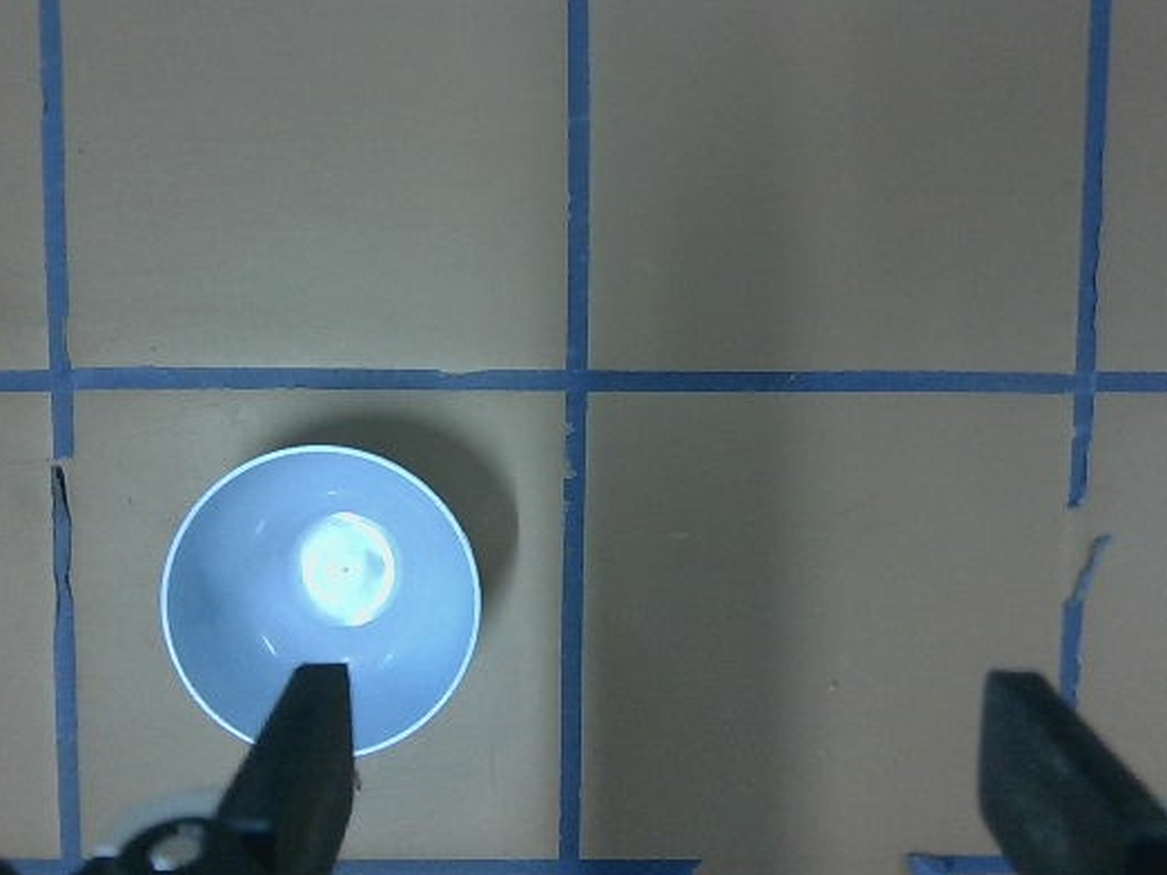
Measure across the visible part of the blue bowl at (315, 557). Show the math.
Actual size ≈ 13.9 cm
Opposite edges: (164, 578), (480, 616)
Apparent size = √((480 − 164)² + (616 − 578)²) = 318 px
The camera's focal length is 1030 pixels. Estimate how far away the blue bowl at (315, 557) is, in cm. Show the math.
Depth = focal length × actual size / apparent size = 1030 × 13.9 / 318 = 45.0 cm
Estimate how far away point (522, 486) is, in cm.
49.4
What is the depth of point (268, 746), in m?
0.12
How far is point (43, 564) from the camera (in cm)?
49.7
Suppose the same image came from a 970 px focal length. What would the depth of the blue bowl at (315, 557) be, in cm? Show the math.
Depth = focal length × actual size / apparent size = 970 × 13.9 / 318 = 42.4 cm
